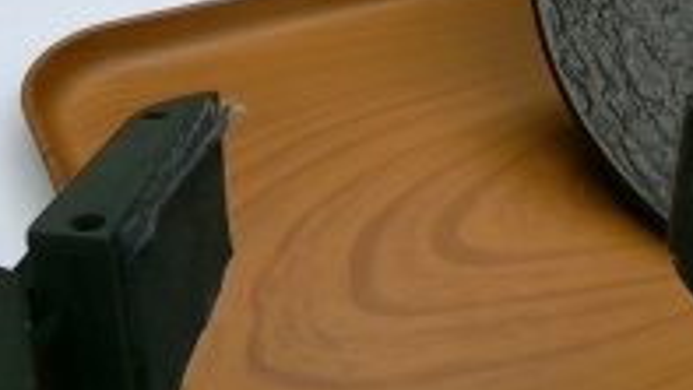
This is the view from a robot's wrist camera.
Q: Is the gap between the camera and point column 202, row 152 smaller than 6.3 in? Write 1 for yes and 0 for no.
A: 1
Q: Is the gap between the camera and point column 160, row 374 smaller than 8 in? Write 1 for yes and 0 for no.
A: 1
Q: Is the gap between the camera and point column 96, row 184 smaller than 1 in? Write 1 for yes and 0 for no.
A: 0
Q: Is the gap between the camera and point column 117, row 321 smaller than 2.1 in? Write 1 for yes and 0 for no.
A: 0
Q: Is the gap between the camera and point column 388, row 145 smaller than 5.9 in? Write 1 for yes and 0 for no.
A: 0
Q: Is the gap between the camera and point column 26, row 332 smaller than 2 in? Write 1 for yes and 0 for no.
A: 0
